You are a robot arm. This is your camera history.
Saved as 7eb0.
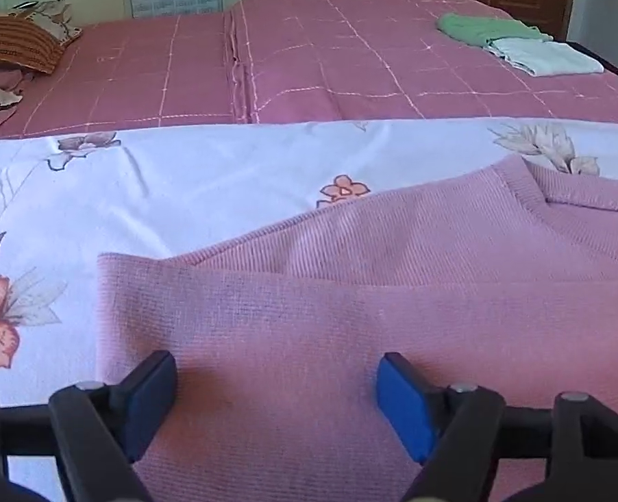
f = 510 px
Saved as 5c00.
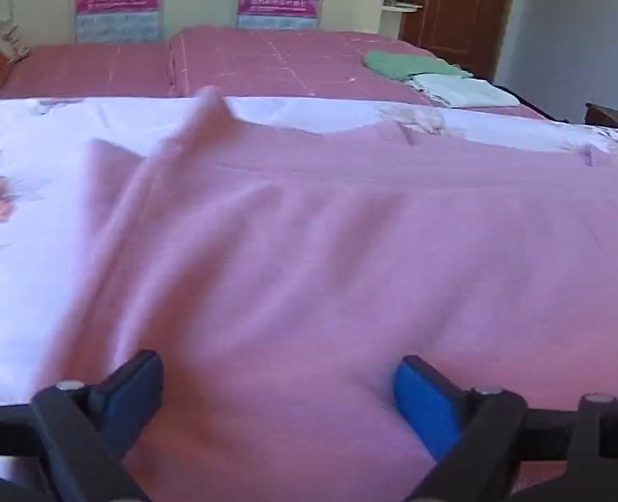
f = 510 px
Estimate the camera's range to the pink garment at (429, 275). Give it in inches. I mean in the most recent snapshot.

7.5 in

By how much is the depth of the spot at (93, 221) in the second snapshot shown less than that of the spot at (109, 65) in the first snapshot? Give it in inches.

38.5 in

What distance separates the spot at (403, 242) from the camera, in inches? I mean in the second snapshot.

8.0 in

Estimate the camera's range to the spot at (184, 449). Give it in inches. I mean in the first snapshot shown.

4.9 in

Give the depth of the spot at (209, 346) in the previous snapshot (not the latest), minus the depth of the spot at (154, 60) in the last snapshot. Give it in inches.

-49.8 in

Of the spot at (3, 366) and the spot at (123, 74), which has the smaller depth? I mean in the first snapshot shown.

the spot at (3, 366)

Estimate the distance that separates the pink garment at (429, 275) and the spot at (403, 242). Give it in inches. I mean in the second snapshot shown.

0.8 in

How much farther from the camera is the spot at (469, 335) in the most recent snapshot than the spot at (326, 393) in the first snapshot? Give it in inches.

1.1 in

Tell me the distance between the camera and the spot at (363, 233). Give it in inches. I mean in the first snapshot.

7.5 in

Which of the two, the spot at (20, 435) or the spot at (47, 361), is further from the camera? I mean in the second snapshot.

the spot at (47, 361)

